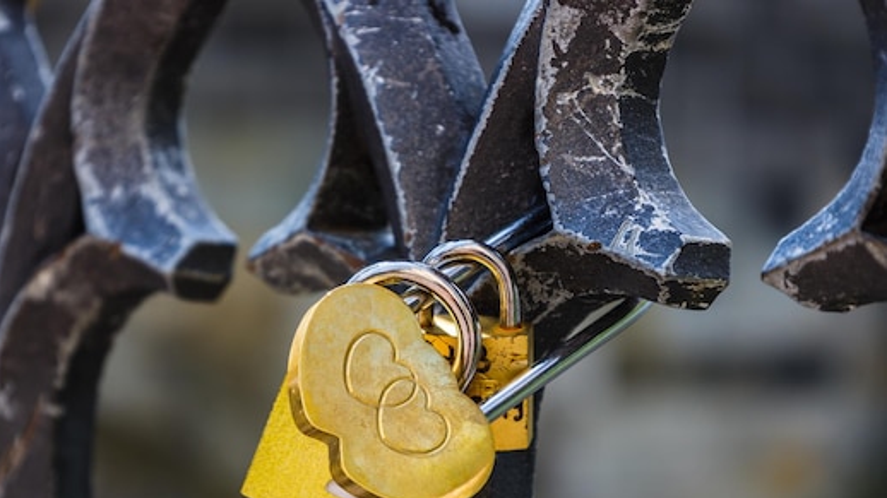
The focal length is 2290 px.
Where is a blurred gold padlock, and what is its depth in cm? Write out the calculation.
Position in the image: (494, 341)
Edge pixels: (464, 240), (519, 449)
Span in pixels = sqrt((519 - 464)**2 + (449 - 240)**2) = 216 px
Physical span ~ 4.8 cm
Distance = focal length * physical span / span in pixels = 2290 * 4.8 / 216 = 50.9 cm
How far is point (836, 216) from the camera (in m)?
0.458
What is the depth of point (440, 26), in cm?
53.9
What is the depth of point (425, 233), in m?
0.522
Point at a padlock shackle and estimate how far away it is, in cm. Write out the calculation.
Position in the image: (565, 356)
Edge pixels: (483, 413), (644, 300)
Span in pixels = sqrt((644 - 483)**2 + (413 - 300)**2) = 197 px
Physical span ~ 4.2 cm
Distance = focal length * physical span / span in pixels = 2290 * 4.2 / 197 = 48.8 cm
